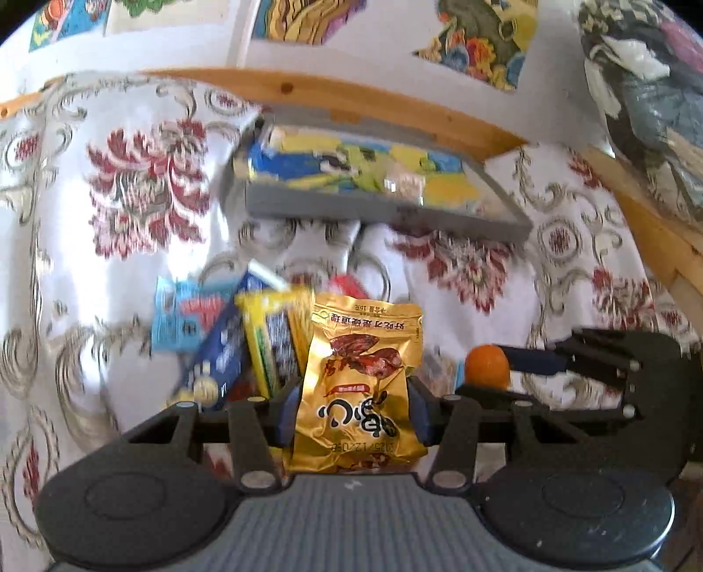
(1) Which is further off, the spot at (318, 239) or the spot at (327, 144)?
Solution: spot at (327, 144)
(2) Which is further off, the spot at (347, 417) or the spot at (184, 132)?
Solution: spot at (184, 132)
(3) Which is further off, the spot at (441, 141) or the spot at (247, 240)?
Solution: spot at (441, 141)
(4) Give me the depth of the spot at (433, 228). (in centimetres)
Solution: 35.4
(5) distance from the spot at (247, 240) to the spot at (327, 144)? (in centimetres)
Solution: 25.8
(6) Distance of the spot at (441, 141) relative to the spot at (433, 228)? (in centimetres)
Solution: 28.0
